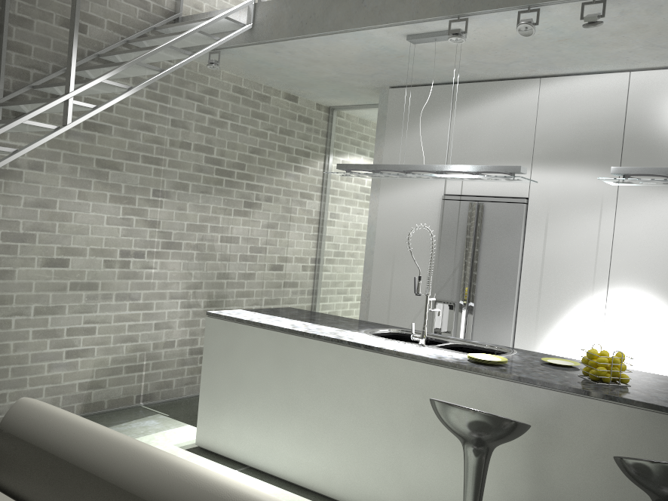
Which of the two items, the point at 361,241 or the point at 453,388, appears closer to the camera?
the point at 453,388

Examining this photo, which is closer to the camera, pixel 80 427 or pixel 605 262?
pixel 80 427

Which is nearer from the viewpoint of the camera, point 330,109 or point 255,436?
point 255,436

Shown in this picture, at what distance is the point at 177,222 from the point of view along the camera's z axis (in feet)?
19.2

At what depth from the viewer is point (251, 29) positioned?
5133 millimetres

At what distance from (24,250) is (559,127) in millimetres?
4086

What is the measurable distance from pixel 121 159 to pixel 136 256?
804 mm

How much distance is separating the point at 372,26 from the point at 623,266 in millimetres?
2485

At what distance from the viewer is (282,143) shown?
22.4 ft

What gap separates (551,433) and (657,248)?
214 cm

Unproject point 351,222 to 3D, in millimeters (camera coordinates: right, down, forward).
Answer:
(190, -302, 7151)

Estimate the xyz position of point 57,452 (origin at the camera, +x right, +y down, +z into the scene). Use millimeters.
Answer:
(-1143, 834, 2771)

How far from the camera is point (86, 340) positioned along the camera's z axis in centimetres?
525

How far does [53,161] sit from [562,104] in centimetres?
386

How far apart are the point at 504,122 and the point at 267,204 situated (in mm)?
2499

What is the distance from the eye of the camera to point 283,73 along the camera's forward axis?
603 centimetres

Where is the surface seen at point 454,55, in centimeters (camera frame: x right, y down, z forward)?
(89, -144, 495)

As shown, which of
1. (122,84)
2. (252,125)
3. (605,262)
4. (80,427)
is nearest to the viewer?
(80,427)

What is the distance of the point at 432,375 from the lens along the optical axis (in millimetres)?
3634

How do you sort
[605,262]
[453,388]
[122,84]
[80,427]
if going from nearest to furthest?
[80,427]
[453,388]
[122,84]
[605,262]

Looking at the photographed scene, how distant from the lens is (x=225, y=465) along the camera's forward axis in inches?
176

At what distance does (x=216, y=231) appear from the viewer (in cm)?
623

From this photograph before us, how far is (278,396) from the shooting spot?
4306 millimetres
